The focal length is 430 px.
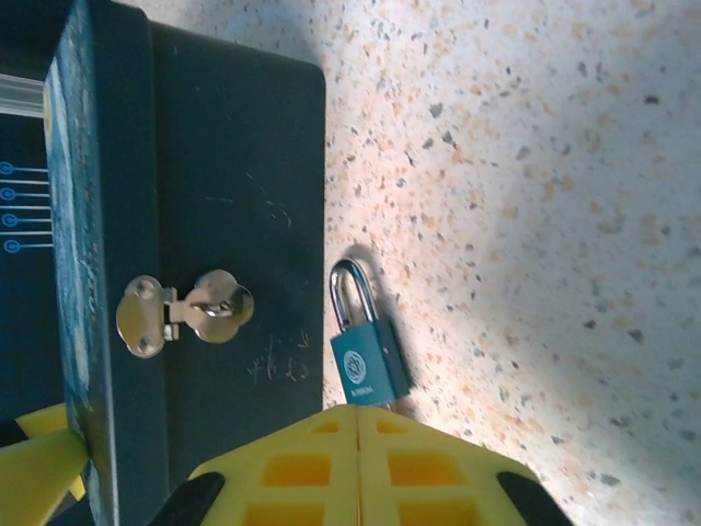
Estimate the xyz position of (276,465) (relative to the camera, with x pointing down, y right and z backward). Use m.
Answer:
(0.033, -0.013, -0.071)

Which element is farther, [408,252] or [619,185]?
[408,252]

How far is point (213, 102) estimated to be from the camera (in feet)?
0.424

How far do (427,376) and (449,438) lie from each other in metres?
0.051

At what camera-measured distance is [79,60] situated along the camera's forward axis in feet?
0.381

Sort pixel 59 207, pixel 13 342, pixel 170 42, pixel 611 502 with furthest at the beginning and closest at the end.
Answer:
pixel 13 342 > pixel 59 207 > pixel 170 42 > pixel 611 502

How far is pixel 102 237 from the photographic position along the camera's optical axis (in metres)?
0.114

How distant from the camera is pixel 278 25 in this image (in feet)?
0.580

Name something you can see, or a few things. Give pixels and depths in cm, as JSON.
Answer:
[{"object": "box", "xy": [219, 164], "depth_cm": 13.3}, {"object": "padlock", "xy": [367, 350], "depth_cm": 13.1}]

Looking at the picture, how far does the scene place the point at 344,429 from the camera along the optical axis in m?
0.078

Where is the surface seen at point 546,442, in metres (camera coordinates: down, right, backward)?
(0.040, 0.045, -0.098)

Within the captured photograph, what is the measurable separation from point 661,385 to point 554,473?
0.032 m

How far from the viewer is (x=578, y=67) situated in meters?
0.087

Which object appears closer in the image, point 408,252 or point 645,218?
point 645,218

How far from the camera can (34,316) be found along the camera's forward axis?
606 millimetres

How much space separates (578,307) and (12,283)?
726 millimetres

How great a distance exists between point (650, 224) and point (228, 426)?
0.135m

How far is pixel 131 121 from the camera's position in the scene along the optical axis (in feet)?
0.378
